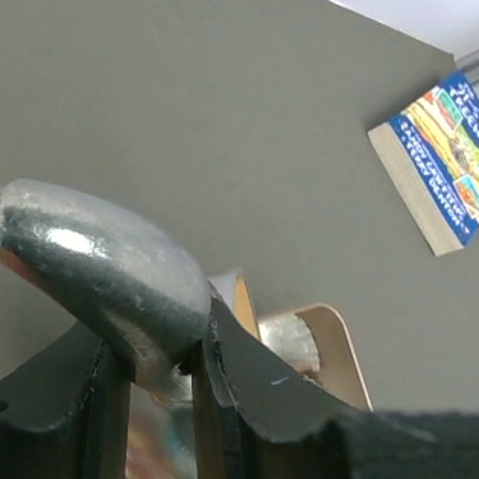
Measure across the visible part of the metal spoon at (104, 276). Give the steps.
Physical span: about 1.9 cm
Edge pixels: (72, 313), (152, 225)
Span in the image = sqrt((152 - 72)^2 + (313 - 225)^2) = 119 px
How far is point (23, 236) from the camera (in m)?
0.08
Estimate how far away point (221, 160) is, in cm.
41.8
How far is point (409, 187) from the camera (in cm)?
53.1
